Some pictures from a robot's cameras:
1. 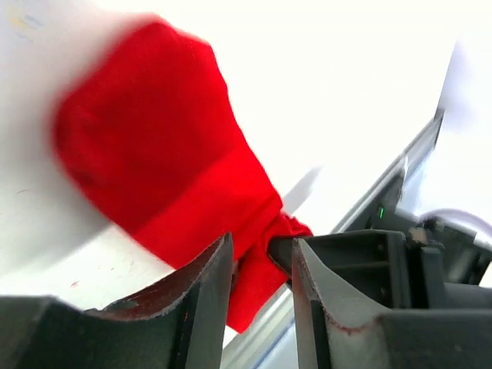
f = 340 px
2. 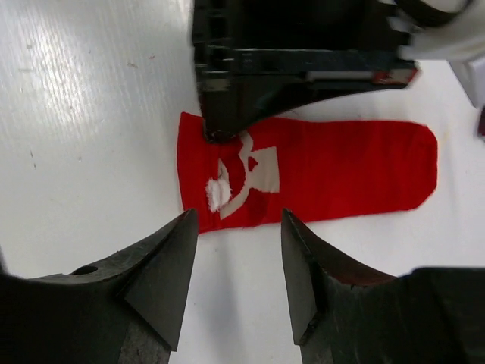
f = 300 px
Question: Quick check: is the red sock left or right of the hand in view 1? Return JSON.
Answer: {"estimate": "left"}

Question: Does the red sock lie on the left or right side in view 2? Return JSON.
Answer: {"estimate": "right"}

